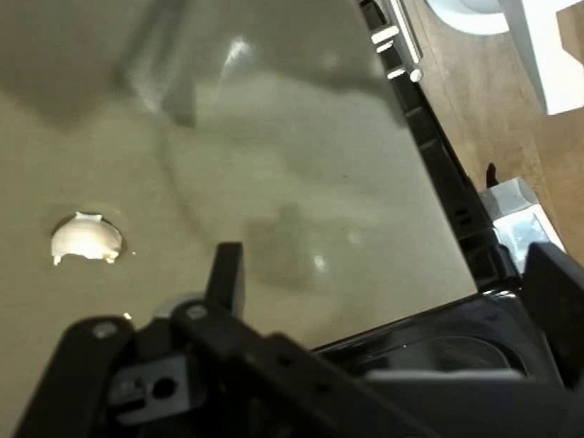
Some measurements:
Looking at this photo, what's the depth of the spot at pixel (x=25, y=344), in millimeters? The spot at pixel (x=25, y=344) sits about 314 mm away.
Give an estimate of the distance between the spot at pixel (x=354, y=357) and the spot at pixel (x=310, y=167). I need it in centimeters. Looks like 14 cm.
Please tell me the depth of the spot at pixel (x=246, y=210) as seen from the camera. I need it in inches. It's 10 in away.
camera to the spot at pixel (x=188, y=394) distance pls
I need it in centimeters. It's roughly 12 cm from the lens.
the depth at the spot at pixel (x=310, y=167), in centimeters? Somewhere near 24 cm.
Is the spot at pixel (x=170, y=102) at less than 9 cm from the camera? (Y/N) N.
